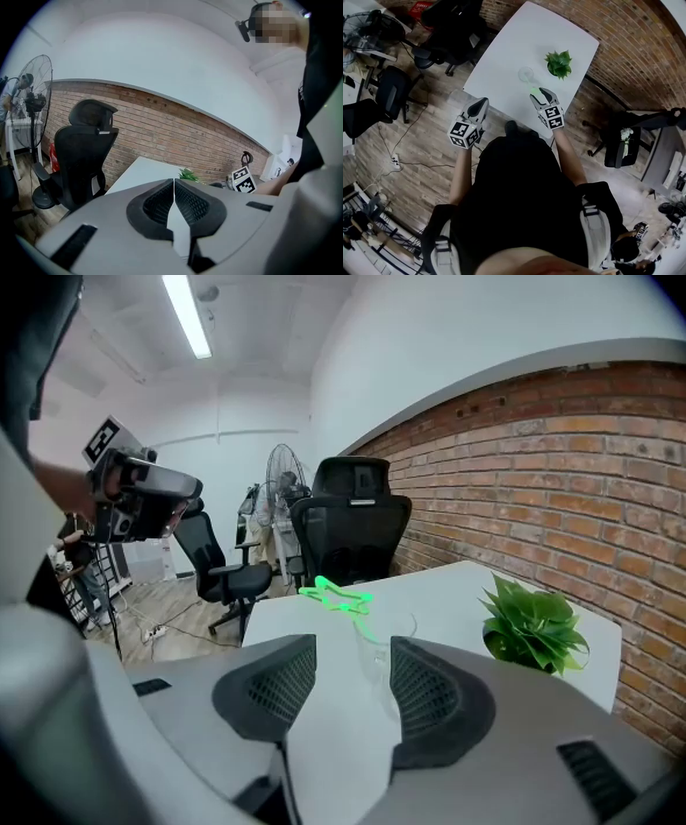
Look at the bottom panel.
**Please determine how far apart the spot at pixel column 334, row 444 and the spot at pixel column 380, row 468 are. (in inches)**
50.1 inches

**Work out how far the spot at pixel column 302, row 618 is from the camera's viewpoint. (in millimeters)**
385 millimeters

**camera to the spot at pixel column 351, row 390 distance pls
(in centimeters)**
114.3 centimeters

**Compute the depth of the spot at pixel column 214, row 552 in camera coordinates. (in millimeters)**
1315 millimeters

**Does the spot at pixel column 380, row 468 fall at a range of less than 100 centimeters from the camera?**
yes

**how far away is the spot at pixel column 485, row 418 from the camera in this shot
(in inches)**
18.1 inches

